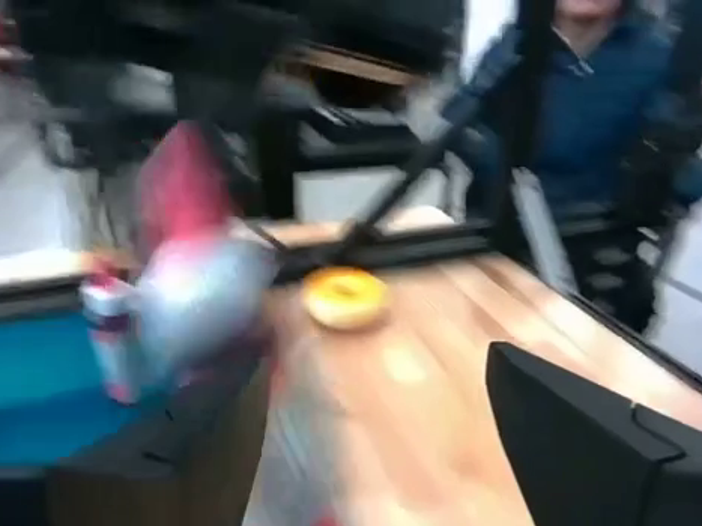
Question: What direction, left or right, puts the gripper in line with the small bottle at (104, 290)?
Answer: left

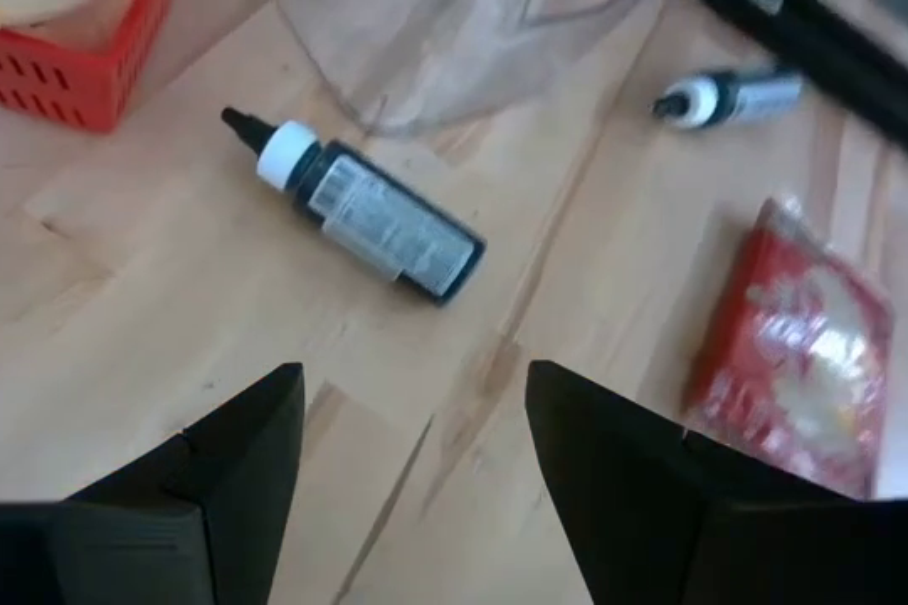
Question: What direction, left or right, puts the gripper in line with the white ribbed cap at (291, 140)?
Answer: left

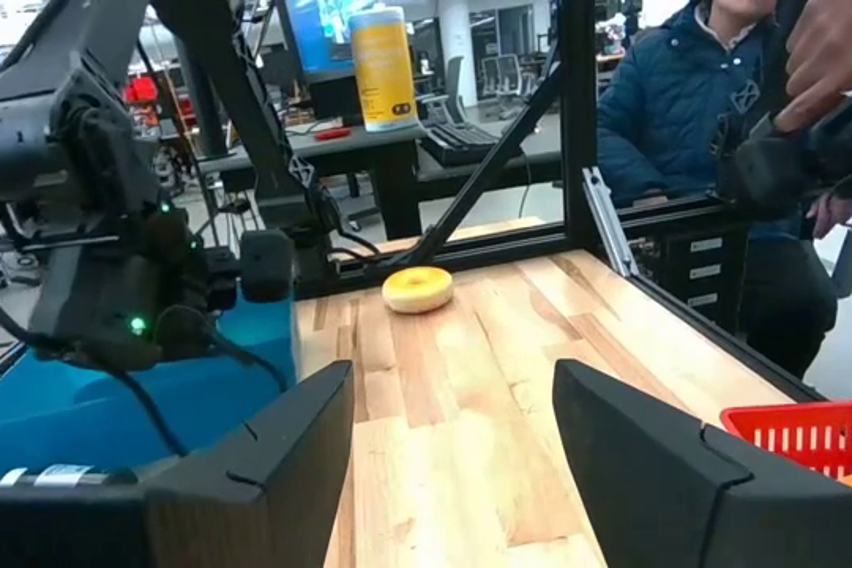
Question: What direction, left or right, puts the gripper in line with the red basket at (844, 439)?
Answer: right

